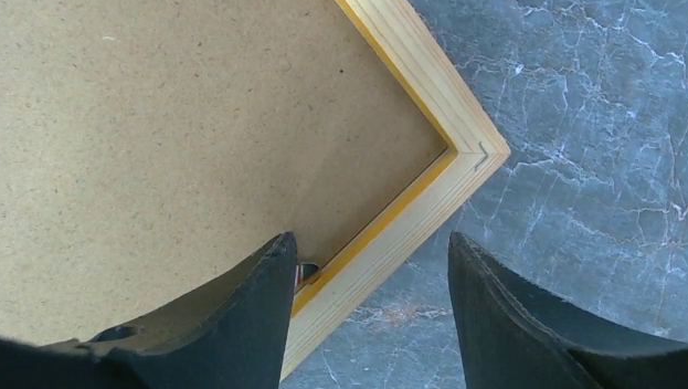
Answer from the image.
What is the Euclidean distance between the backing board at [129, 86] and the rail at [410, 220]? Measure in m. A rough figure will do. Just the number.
0.10
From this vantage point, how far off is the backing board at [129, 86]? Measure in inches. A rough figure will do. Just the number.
5
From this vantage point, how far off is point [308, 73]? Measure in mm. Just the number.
151
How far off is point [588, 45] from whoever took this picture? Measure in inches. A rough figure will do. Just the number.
7
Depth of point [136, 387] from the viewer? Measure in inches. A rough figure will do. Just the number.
2
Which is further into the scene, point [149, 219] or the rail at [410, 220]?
rail at [410, 220]
